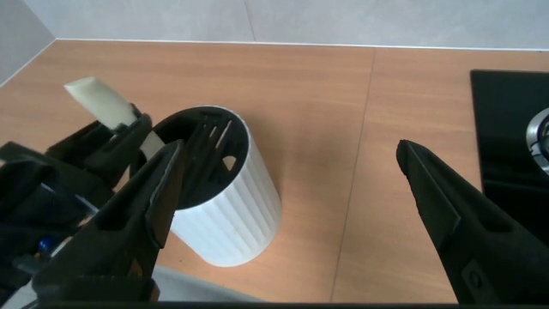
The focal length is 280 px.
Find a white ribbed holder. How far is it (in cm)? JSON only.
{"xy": [227, 227], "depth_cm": 33.9}
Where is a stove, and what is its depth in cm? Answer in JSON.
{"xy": [509, 93], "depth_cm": 52.4}
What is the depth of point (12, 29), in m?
0.892
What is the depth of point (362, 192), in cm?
47.1
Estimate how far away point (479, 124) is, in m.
0.500
